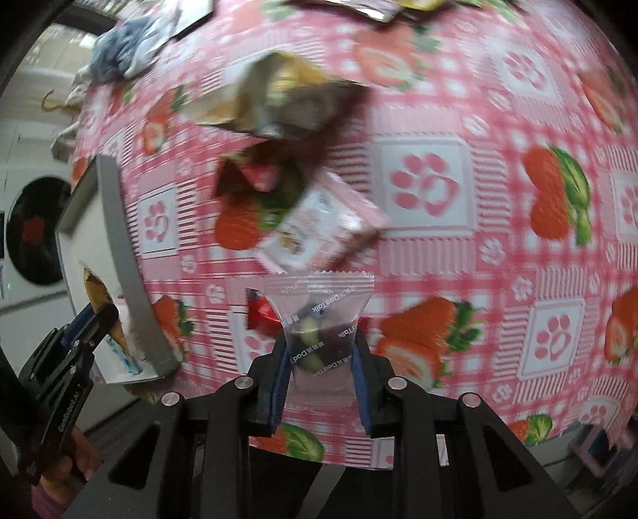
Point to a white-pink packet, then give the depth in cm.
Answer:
[323,232], 18.0 cm

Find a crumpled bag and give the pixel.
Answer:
[287,100]

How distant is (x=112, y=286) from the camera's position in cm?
24.8

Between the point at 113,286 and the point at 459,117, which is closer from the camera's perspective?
the point at 459,117

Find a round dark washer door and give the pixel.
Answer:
[34,232]

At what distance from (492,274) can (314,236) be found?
15.2 cm

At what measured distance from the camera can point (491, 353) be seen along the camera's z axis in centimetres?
17.4

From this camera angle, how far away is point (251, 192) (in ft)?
0.657

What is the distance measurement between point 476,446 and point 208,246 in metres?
0.236

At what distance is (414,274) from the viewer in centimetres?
18.2

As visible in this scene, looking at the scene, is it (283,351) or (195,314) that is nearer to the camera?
(283,351)

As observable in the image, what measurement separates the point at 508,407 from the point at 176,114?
1.627 feet

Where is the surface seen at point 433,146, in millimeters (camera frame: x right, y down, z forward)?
(93, -99, 166)

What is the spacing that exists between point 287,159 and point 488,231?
17.8cm

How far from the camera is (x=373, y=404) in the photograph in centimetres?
6.5

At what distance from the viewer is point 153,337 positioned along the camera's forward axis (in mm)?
233

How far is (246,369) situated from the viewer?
8.79 inches

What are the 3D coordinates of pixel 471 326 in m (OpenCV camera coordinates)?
(0.129, 0.049, 0.176)

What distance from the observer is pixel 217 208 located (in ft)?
0.685

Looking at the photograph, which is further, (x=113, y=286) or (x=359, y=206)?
(x=113, y=286)
